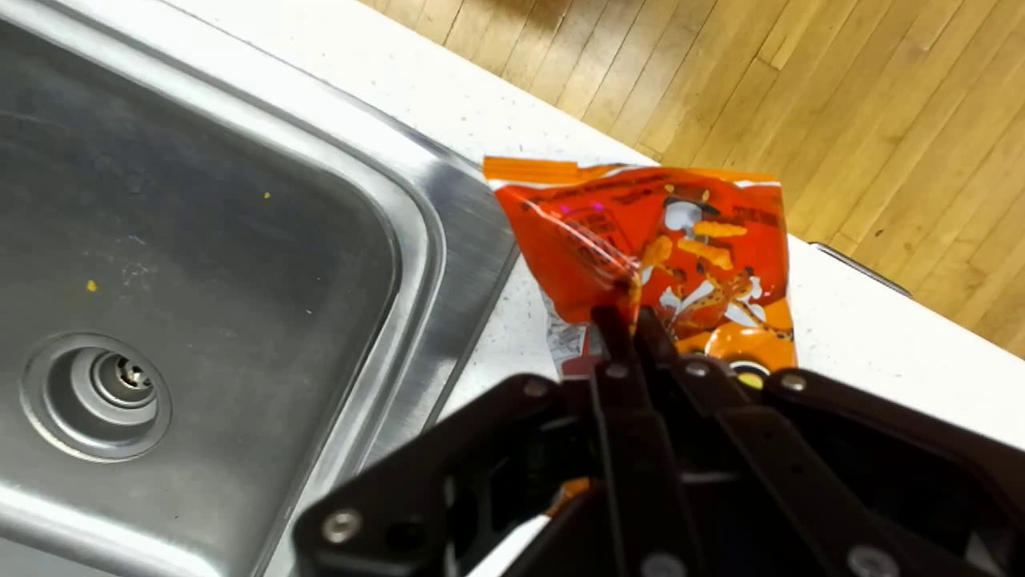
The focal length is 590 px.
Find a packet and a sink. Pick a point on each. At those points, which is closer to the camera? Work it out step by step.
Packet: pixel (721, 241), depth ≈ 17.1 cm
Sink: pixel (200, 272), depth ≈ 43.6 cm
Depths: 17.1 < 43.6
Closer: packet
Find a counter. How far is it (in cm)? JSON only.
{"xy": [873, 361], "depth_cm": 34.2}
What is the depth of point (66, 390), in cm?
48.1
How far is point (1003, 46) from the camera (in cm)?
115.8
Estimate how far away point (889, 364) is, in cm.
34.4
